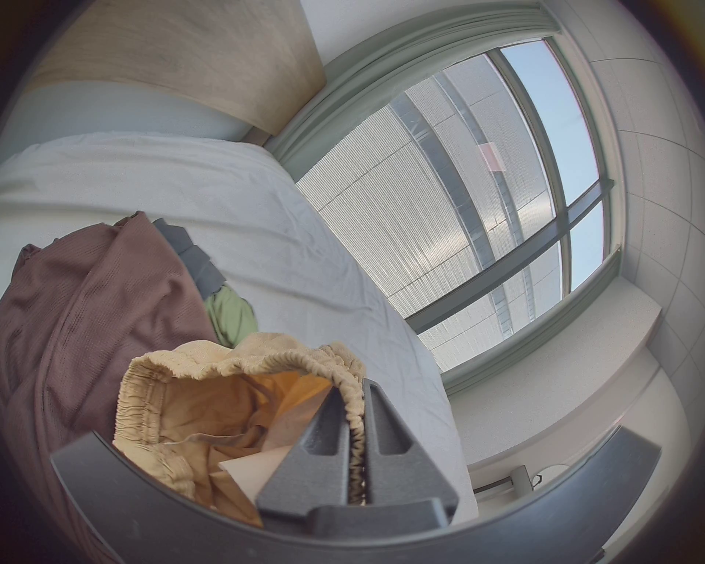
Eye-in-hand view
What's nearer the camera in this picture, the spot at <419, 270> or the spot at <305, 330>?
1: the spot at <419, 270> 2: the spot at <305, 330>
2

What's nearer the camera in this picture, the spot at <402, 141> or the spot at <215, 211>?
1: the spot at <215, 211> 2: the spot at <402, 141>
1

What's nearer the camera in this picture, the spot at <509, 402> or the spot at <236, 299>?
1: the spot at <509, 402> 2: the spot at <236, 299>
2

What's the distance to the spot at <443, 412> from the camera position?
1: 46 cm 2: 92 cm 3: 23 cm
2

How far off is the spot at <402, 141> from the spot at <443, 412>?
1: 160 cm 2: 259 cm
1

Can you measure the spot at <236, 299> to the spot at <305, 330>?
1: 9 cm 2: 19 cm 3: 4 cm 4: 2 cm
2

